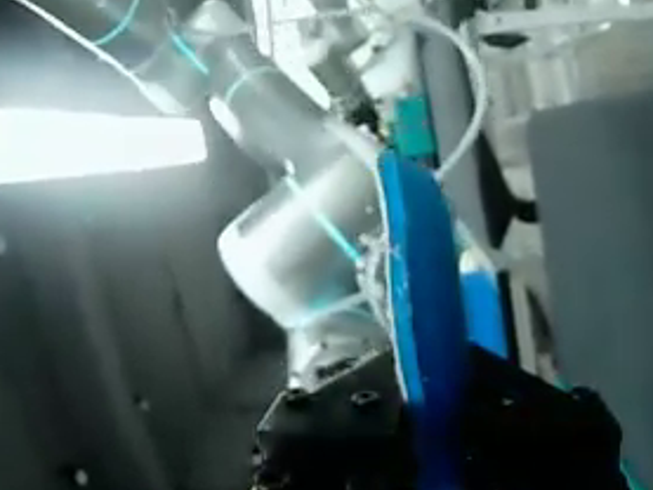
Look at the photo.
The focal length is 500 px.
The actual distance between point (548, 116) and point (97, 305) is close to three hundred ten centimetres.
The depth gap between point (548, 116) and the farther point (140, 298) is three hundred fifty-four centimetres.
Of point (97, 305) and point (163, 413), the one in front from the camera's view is point (97, 305).
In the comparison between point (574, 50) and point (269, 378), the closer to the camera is point (574, 50).
